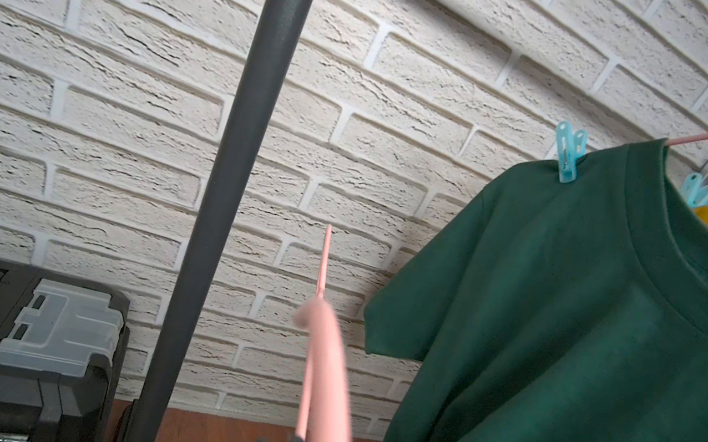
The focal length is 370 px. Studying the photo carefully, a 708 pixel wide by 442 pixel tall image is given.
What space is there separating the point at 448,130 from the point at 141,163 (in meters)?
0.402

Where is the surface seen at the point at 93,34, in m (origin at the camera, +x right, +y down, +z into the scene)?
(-0.273, -0.184, 0.354)

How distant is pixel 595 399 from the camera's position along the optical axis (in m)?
0.298

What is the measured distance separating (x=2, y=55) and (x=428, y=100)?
1.603ft

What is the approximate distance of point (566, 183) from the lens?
40.8 centimetres

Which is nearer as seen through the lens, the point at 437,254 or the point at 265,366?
the point at 437,254

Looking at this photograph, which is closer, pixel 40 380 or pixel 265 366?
pixel 40 380

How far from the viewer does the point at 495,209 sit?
0.477 meters

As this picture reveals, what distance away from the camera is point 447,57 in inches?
19.62

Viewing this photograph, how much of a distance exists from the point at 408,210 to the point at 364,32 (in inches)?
9.29

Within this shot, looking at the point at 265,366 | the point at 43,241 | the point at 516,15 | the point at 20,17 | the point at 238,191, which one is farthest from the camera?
the point at 265,366

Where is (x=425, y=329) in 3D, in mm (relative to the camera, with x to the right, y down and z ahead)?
(84, 129, 490)

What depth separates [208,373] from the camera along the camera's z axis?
56.8 cm

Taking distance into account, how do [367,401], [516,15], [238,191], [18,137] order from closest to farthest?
[238,191]
[18,137]
[516,15]
[367,401]

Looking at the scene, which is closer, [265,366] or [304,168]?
[304,168]

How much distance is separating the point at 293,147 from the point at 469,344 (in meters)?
0.291

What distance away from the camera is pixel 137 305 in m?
0.485

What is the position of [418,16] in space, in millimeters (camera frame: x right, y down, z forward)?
(68, -220, 465)

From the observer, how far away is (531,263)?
1.311ft

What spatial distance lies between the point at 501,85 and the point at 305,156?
0.268 metres

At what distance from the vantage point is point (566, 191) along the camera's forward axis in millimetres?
403

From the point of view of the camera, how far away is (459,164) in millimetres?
571

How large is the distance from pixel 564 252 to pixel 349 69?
0.945ft
